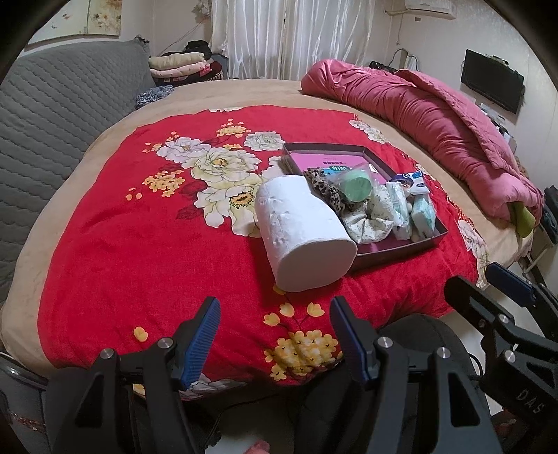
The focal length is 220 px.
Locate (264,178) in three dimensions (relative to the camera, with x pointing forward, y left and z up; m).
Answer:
(0.375, 0.023, 0.118)

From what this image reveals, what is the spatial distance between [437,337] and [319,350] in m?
0.143

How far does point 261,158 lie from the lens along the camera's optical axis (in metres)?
0.435

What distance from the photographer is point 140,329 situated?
0.191 metres

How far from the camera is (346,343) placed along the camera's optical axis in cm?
8.6

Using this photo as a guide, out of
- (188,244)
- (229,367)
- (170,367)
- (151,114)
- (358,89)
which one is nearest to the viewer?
(170,367)

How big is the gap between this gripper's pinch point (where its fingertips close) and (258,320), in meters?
0.099

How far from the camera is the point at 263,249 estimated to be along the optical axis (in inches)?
10.85

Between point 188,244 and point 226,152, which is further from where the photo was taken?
point 226,152

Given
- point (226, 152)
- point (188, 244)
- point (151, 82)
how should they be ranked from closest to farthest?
point (188, 244)
point (226, 152)
point (151, 82)

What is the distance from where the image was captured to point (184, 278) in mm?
238

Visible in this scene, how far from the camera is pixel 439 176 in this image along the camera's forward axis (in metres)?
0.503

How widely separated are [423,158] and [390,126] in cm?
31.9

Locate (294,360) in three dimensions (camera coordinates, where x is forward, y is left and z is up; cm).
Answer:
(21.1, -1.9, -12.8)

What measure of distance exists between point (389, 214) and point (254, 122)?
20.27 inches

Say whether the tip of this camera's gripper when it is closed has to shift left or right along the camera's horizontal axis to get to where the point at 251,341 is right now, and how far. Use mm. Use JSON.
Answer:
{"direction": "left", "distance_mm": 26}

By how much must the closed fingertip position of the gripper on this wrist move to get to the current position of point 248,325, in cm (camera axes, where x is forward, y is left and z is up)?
(8.2, 2.9, -5.0)

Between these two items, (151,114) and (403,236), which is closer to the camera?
(403,236)

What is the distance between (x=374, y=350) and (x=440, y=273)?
0.930ft

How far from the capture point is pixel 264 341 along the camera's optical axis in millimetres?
209

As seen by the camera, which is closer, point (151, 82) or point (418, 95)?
point (418, 95)

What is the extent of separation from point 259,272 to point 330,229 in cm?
10.0

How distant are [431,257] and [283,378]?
27.7 cm

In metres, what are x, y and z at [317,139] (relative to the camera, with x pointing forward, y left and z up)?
(0.539, -0.114, 0.291)

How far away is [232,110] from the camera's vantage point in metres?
0.631

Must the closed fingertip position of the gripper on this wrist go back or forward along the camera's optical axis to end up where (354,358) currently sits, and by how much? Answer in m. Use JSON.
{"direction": "back", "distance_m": 0.056}

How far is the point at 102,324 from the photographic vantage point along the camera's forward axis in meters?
0.182
